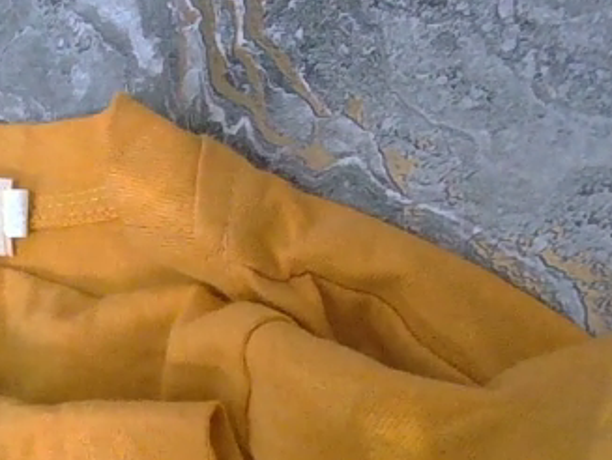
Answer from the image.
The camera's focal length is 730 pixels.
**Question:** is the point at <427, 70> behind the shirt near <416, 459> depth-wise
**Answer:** Yes

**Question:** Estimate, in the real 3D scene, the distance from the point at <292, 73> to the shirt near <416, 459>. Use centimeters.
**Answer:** 7.3

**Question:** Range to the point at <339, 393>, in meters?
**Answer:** 0.093

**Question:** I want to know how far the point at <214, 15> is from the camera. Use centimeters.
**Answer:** 14.2

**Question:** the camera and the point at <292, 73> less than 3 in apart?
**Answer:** No

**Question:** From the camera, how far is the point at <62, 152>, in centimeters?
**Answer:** 15.3

